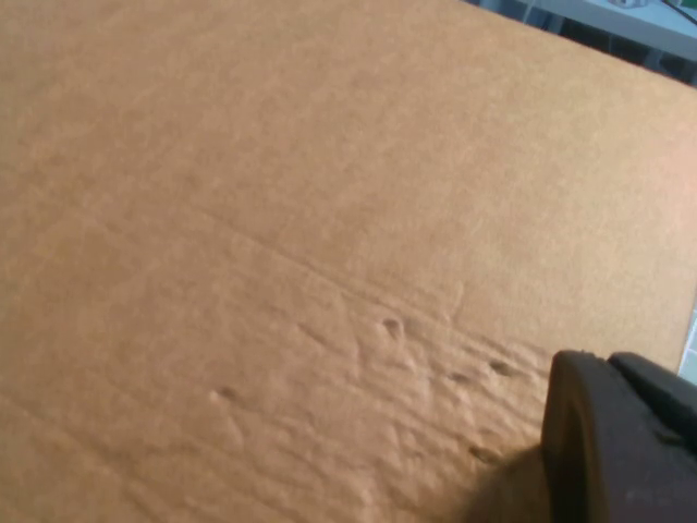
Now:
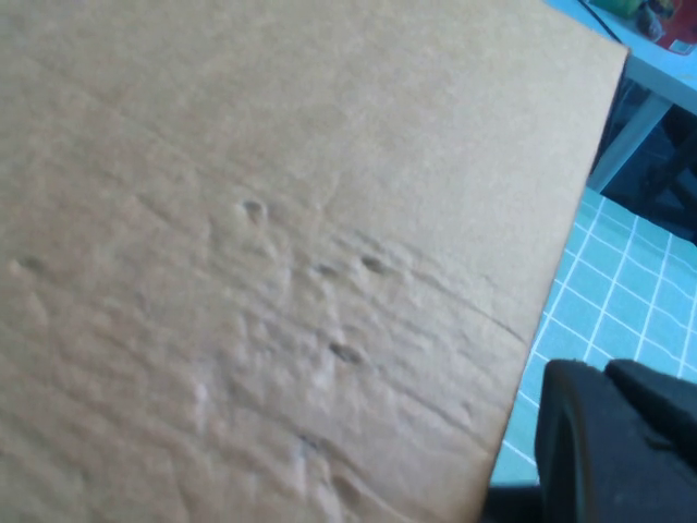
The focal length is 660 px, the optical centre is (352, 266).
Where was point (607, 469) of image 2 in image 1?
on the gripper
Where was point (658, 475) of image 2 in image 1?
on the gripper
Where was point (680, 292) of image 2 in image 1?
out of view
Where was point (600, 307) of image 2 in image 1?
out of view
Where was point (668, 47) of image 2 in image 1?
out of view
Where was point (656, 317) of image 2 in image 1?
out of view
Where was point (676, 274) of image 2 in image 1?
out of view
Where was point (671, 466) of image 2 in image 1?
on the gripper
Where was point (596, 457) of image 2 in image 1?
on the gripper
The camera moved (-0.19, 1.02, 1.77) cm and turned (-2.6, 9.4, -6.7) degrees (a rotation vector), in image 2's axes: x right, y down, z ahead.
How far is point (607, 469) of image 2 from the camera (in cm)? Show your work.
Match in image 1: it moves with the camera, so can't triangulate
Depth ≈ 8.0 cm
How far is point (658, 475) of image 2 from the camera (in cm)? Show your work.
Match in image 1: it moves with the camera, so can't triangulate
Depth ≈ 7.8 cm
